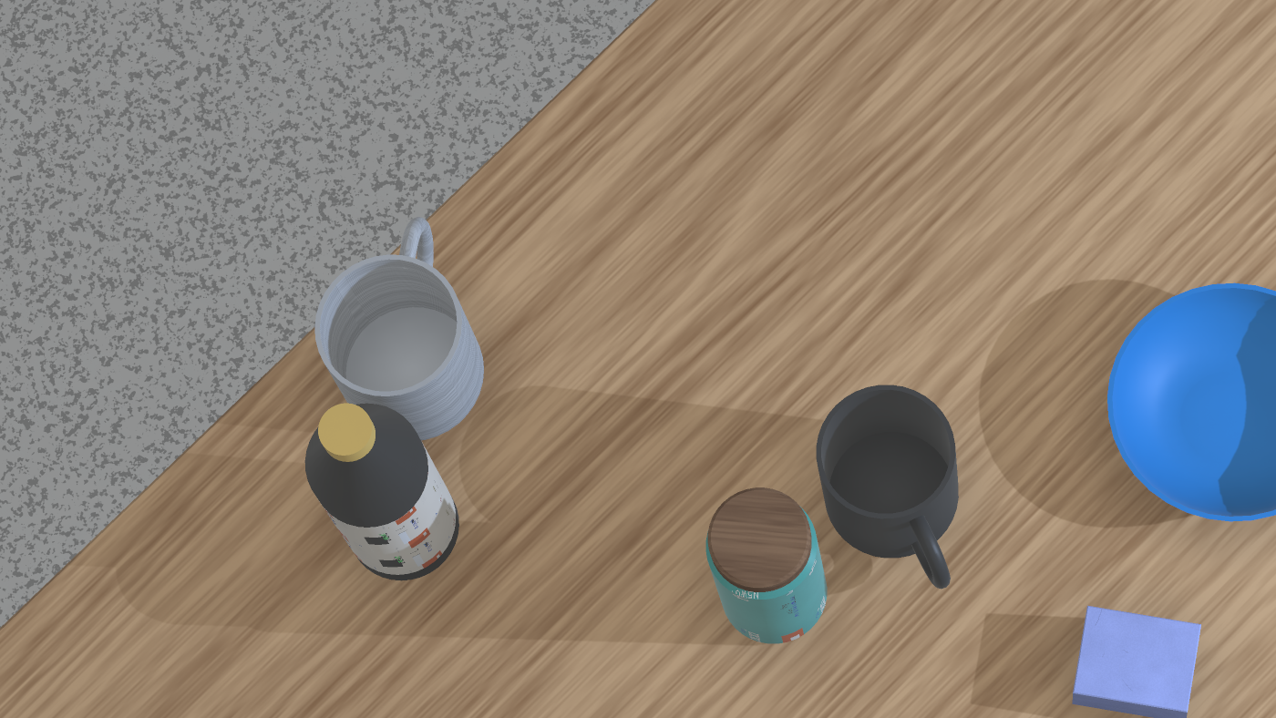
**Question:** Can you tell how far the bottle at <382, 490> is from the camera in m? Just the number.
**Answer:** 2.22

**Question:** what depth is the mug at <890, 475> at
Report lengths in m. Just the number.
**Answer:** 2.35

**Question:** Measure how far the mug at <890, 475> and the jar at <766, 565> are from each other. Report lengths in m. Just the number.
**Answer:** 0.17

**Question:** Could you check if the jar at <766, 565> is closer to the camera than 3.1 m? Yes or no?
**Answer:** yes

